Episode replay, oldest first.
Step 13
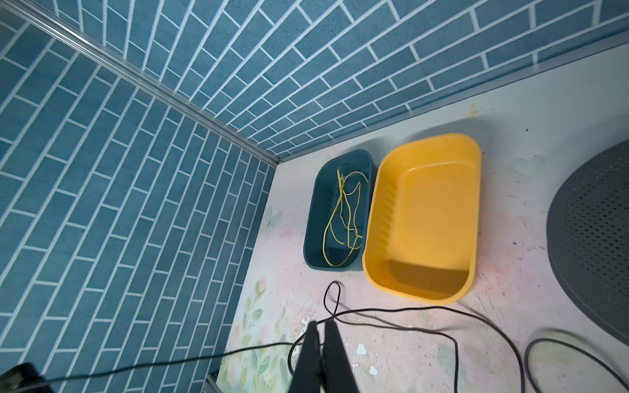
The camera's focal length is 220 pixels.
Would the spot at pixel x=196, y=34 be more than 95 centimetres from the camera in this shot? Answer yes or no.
no
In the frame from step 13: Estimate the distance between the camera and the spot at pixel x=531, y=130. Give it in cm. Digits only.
33.4
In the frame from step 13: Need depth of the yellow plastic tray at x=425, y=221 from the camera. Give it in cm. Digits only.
39.3
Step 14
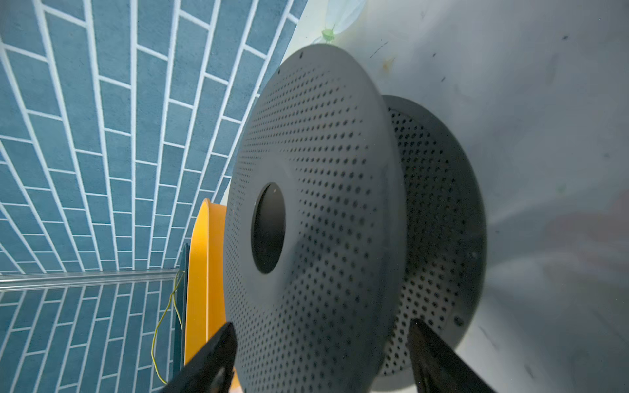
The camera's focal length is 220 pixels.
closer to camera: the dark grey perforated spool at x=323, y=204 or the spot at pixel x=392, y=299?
spot at pixel x=392, y=299
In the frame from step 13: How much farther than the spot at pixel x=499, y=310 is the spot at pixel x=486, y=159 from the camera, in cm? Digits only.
7.1
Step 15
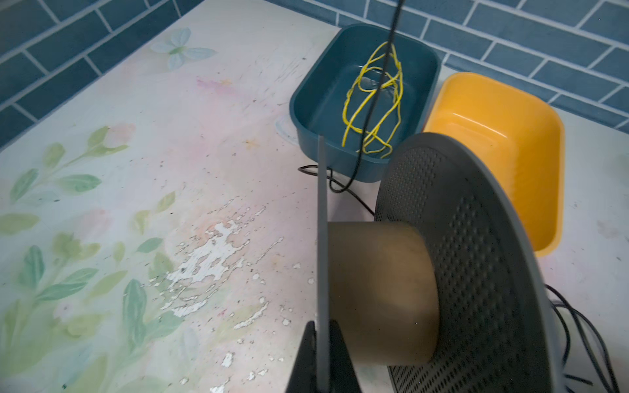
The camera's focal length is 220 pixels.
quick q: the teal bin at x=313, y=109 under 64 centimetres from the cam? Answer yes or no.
yes
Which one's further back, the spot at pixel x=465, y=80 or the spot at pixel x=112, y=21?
spot at pixel x=112, y=21
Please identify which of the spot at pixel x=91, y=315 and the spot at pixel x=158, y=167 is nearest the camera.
spot at pixel x=91, y=315
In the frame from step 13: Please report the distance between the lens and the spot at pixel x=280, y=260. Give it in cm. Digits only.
65.1
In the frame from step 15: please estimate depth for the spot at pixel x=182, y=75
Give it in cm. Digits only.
38.2
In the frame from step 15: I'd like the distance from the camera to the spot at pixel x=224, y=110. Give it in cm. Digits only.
35.5
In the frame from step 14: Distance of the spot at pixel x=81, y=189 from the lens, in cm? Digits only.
45.7
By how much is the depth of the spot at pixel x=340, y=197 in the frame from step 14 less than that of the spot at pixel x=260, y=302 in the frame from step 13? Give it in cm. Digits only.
56.9
